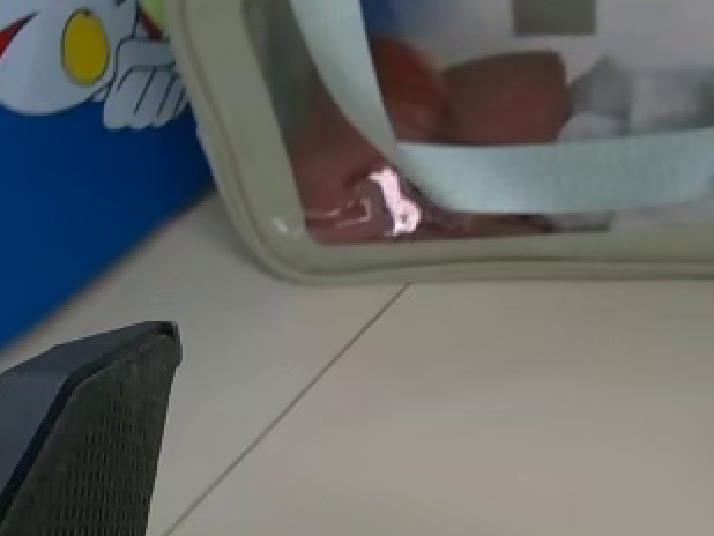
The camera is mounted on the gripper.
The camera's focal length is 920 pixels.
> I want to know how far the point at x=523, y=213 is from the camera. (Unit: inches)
Around 12.6 inches.
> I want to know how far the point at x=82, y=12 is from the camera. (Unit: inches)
Around 13.3 inches.
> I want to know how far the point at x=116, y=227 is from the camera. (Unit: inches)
Around 15.0 inches.
